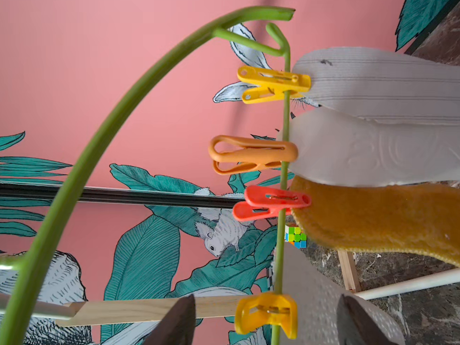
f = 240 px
What's the hand-relative offset to the red clip @ 270,200? (Unit: centimetres)

0.3 cm to the right, then 0.8 cm up, then 6.0 cm forward.

How far does the arm still need to advance before the fingertips are even with the yellow clip @ 260,303? (Unit: centimetres)

1.8 cm.

How much further along its pointing direction must the tool tip go to reach the level of the mustard insole @ 375,226? (Unit: centimetres)

5.8 cm.

need to line the fingers up with the mustard insole @ 375,226, which way, left or right?

Right.

Gripper pointing at the yellow clip @ 260,303 with under 0.9 cm of offset from its axis? Write 1 for yes and 0 for no.

0

